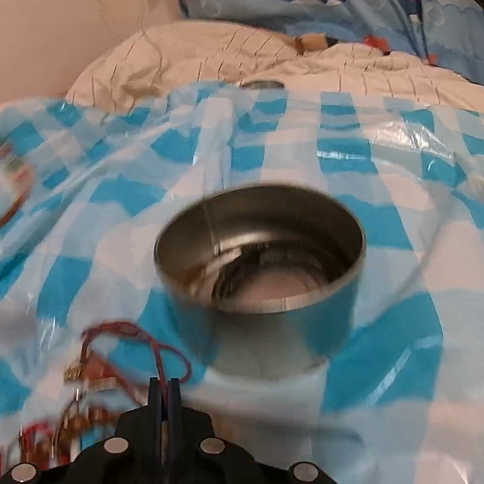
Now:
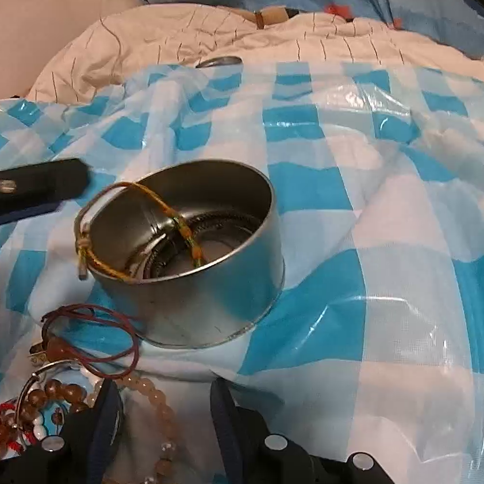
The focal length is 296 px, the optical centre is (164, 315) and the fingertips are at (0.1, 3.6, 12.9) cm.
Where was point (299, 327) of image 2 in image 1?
[380, 369]
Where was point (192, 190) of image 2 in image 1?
[261, 215]
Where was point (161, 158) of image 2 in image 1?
[218, 176]
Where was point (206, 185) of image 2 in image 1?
[277, 212]
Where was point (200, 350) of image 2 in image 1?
[273, 383]
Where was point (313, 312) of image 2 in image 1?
[392, 354]
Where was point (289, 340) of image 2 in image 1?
[371, 381]
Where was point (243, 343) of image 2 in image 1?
[320, 380]
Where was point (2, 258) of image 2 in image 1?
[34, 262]
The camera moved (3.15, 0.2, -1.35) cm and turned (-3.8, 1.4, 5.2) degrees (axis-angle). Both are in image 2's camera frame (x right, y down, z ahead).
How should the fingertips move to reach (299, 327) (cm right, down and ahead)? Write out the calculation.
Match in image 1: (380, 369)
Lens distortion: too large to triangulate
Estimated depth ≈ 11.2 cm
Right of the camera ≈ 5.5 cm
Down from the camera ≈ 0.5 cm
From the fingertips = (right, down, depth) - fingertips = (5.5, 0.5, 11.2) - (0.1, 3.6, 12.9) = (5.4, -3.1, -1.7) cm
Would the fingertips close on that exact spot? no
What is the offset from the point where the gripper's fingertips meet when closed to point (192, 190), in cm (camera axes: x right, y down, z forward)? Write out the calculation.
Match in image 1: (261, 215)
Lens distortion: too large to triangulate
Estimated depth ≈ 17.2 cm
Right of the camera ≈ 1.8 cm
Down from the camera ≈ -7.8 cm
From the fingertips = (right, down, depth) - fingertips = (1.8, -7.8, 17.2) - (0.1, 3.6, 12.9) = (1.7, -11.4, 4.3) cm
Would the fingertips close on that exact spot? no
